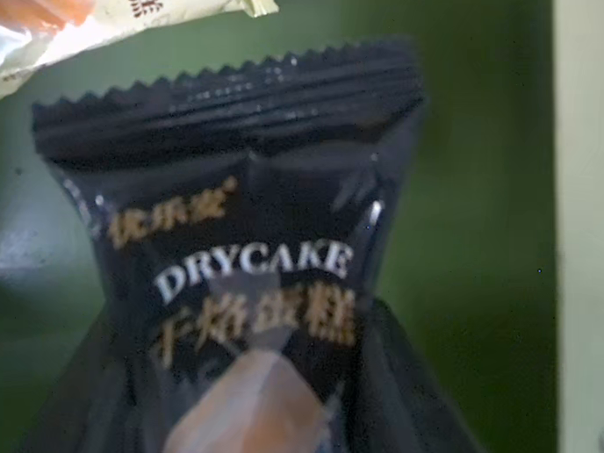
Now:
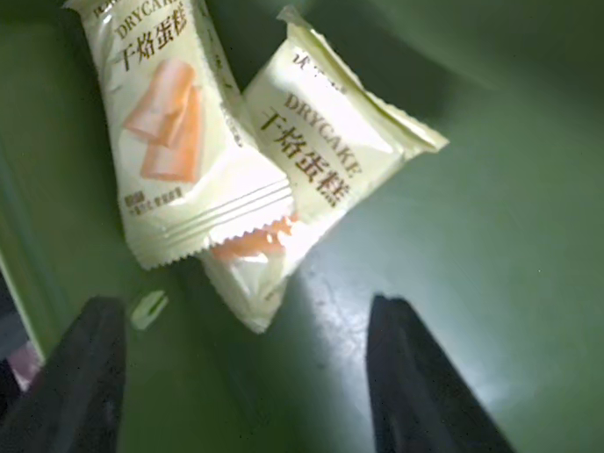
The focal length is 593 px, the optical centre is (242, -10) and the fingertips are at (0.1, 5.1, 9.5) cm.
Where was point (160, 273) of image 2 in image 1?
out of view
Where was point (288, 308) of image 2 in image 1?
[19, 99]
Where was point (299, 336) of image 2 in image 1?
[15, 134]
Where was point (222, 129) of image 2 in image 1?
out of view
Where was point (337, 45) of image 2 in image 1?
out of view
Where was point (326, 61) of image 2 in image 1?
out of view
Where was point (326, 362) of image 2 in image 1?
[28, 168]
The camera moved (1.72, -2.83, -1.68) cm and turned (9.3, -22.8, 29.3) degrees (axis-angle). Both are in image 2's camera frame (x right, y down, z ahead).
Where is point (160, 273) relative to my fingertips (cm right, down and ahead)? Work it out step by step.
Same point in image 1: out of view, so can't triangulate
Depth ≈ 17.4 cm
Right of the camera ≈ -2.4 cm
Down from the camera ≈ 7.8 cm
From the fingertips = (right, down, depth) - fingertips = (-2.4, 7.8, 17.4) - (0.1, 5.1, 9.5) = (-2.5, 2.7, 7.9) cm
Between the fingers? no
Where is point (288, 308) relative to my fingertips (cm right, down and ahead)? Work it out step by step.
Same point in image 1: (19, 99)
Lens distortion: small, but non-square pixels can throw off triangulation
Depth ≈ 17.9 cm
Right of the camera ≈ 1.4 cm
Down from the camera ≈ 9.0 cm
From the fingertips = (right, down, depth) - fingertips = (1.4, 9.0, 17.9) - (0.1, 5.1, 9.5) = (1.3, 3.9, 8.4) cm
Between the fingers? no
